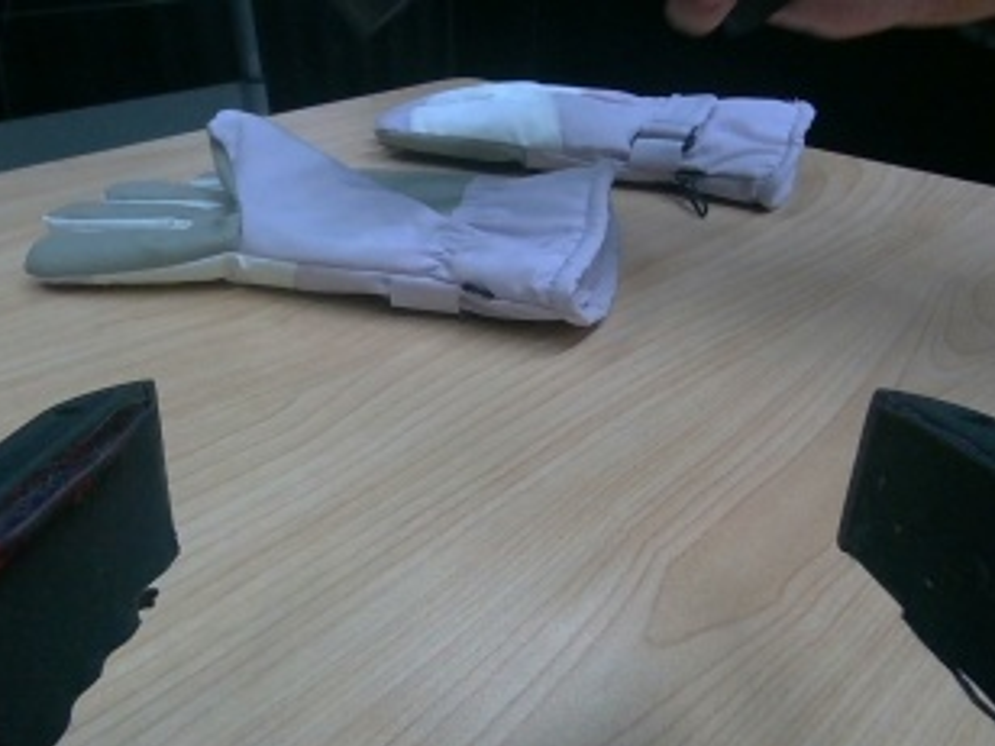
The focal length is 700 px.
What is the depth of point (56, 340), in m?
0.263
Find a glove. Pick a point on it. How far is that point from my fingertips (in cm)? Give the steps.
Where the fingertips would meet: pixel (499, 434), depth ≈ 11.4 cm
Glove: pixel (702, 143), depth ≈ 36.1 cm
Forward = object depth - fingertip depth = 36.1 - 11.4 = 24.7 cm
Right of the fingertips ≈ 12.6 cm
Down from the fingertips ≈ -13.4 cm
Distance = √(forward² + right² + down²) = √(24.7² + 12.6² + (-13.4)²) = 30.8 cm
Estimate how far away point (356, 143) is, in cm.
46.9
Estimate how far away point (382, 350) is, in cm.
25.2
